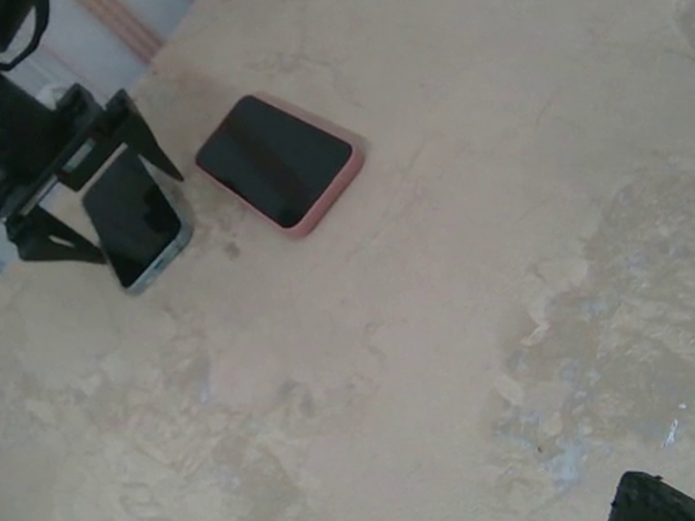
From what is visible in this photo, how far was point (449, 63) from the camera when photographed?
42.3cm

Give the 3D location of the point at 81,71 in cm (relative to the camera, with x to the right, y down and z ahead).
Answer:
(-28.1, -20.0, 66.3)

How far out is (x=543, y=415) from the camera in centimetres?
29.3

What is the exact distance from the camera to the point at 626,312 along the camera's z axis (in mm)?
296

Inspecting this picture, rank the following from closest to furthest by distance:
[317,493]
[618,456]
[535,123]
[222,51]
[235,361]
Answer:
[618,456] < [317,493] < [535,123] < [235,361] < [222,51]

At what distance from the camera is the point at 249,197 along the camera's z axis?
44.8 centimetres

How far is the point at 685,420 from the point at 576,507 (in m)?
0.055

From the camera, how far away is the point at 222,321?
16.68 inches

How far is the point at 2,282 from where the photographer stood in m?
0.607

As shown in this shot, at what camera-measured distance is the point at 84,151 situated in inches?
16.81

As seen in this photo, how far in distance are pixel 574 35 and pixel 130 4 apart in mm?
482

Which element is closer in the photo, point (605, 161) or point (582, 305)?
point (582, 305)

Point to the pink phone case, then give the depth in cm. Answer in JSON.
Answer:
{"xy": [323, 195], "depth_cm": 41.2}

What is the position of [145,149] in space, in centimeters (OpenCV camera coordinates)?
(-14.5, -7.9, 45.4)

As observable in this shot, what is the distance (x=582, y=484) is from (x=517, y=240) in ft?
0.406

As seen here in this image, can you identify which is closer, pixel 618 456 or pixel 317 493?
pixel 618 456

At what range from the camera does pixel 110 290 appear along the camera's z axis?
503mm

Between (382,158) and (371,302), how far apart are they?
0.100m
